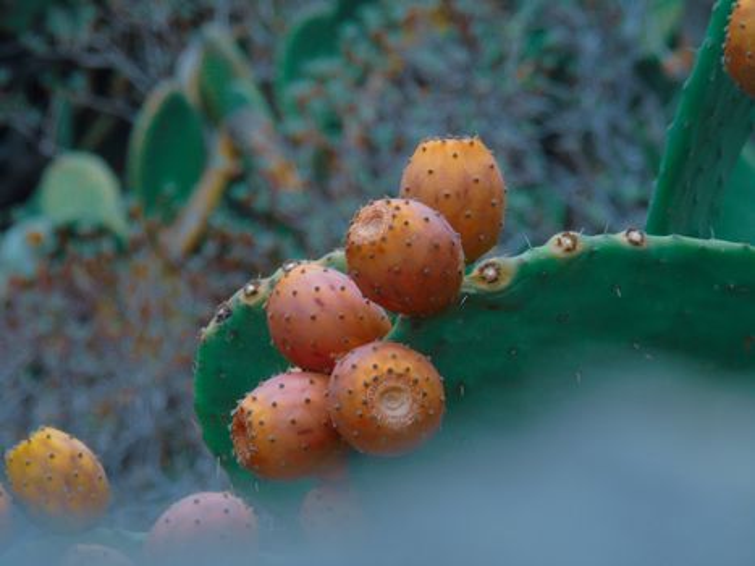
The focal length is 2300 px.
What's the additional depth of the prickly pear cactus at 165,152 compared with the orange prickly pear fruit at 459,188? Tell me briefly.
=> It's 10.3 feet deeper.
Determine whether the spot at pixel 130,278 or the cluster of cactus fruit at 358,322 is closer to the camera. Tell me briefly.
=> The cluster of cactus fruit at 358,322 is closer to the camera.
Taking depth into account, what's the distance between the cluster of cactus fruit at 358,322 and the prickly pear cactus at 165,152? Tell me briefly.
=> Best guess: 10.4 feet.
From the camera, how far is the spot at pixel 89,230? Tell me briefly.
=> About 13.8 feet.
Depth estimate for the spot at pixel 138,445, please. Tell me briefly.
=> Estimated at 12.9 feet.
